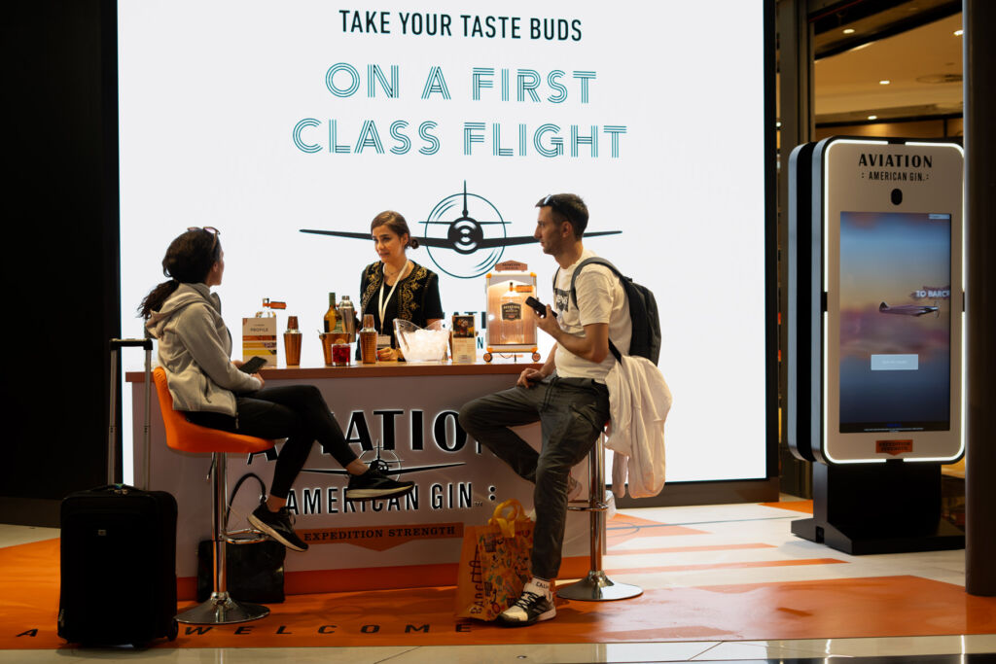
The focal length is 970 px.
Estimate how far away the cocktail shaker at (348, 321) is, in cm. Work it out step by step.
Endpoints: (345, 295), (352, 342)
Real span ≈ 21.3 cm
Span in the image = √((352 − 345)² + (342 − 295)²) = 48 px
Depth = focal length × real span ÷ span in the image = 970 × 21.3 ÷ 48 = 430.4 cm
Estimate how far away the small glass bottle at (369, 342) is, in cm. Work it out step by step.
Endpoints: (368, 314), (368, 364)
Real span ≈ 22.0 cm
Span in the image = 364 − 314 = 50 px
Depth = focal length × real span ÷ span in the image = 970 × 22.0 ÷ 50 = 426.8 cm
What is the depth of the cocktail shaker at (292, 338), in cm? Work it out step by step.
Endpoints: (292, 315), (292, 367)
Real span ≈ 22.7 cm
Span in the image = 367 − 315 = 52 px
Depth = focal length × real span ÷ span in the image = 970 × 22.7 ÷ 52 = 423.4 cm
